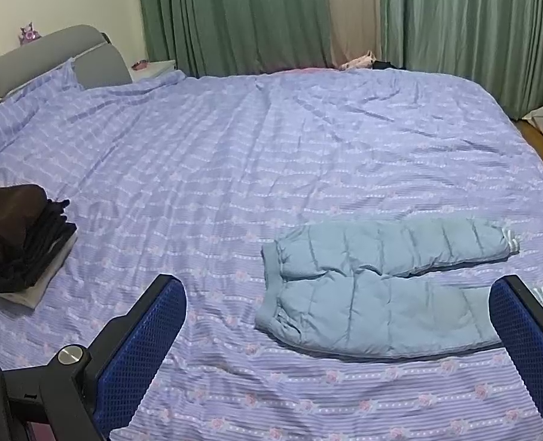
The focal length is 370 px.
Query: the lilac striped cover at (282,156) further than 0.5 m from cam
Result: yes
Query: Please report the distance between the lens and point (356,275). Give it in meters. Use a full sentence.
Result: By my estimate, point (356,275) is 0.626 m from the camera.
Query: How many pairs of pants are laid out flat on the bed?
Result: one
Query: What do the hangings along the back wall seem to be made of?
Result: They seem to be made of fabric.
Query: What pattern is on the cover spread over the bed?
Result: stripes with small flowers
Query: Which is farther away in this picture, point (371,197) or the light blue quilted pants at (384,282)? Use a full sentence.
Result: Between point (371,197) and the light blue quilted pants at (384,282), the one lying at greater depth is point (371,197).
